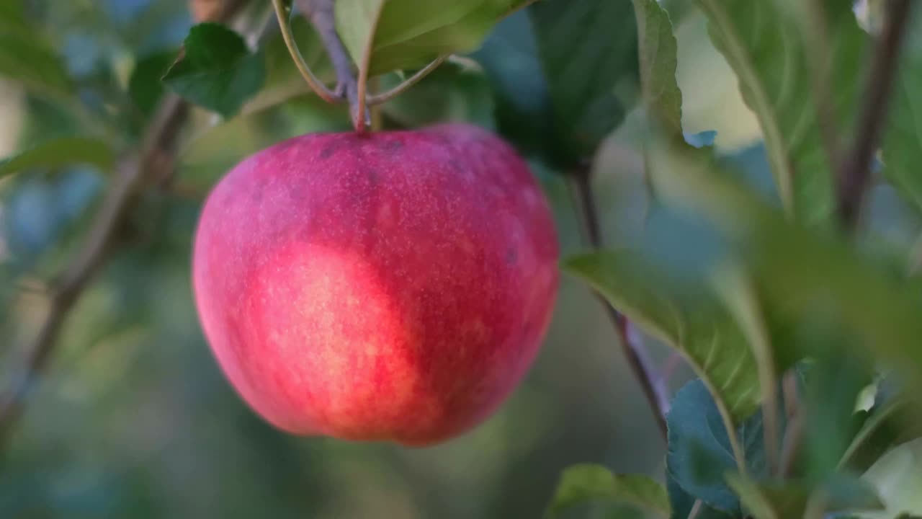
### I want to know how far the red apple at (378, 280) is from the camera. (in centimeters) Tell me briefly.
Relative to the camera, the red apple at (378, 280) sits at a depth of 27.5 centimeters.

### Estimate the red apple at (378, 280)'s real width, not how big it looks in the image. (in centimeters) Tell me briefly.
The estimated width of the red apple at (378, 280) is 8.0 centimeters.

